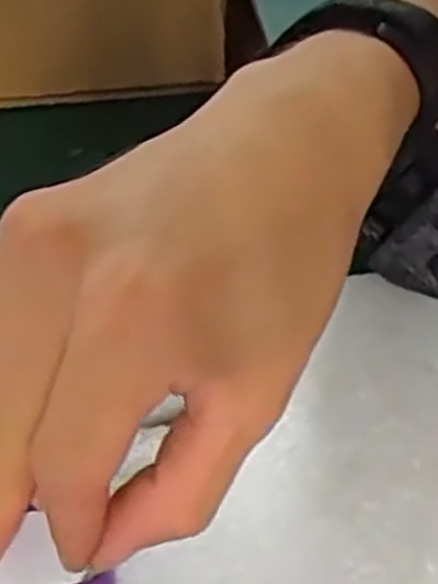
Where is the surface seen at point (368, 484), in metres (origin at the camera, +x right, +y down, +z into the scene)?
(0.041, 0.053, 0.253)

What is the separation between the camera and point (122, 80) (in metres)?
0.39

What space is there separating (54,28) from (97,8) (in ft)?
0.07

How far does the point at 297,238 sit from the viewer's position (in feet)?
0.65

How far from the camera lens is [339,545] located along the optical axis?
0.24 m

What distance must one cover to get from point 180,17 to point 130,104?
0.05 metres

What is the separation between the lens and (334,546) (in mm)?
240

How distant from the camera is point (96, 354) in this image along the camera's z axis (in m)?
0.17

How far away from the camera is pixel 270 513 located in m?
0.25

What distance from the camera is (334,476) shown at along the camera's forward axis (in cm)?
25.4

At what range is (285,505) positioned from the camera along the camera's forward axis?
248 millimetres

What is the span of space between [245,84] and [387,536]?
0.13m

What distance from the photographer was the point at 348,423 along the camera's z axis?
0.27 m

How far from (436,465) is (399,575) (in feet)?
0.12

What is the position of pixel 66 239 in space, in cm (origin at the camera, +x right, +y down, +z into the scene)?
(-3.1, -1.1, 17.3)

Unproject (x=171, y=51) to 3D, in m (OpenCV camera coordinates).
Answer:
(-0.022, -0.109, 0.377)
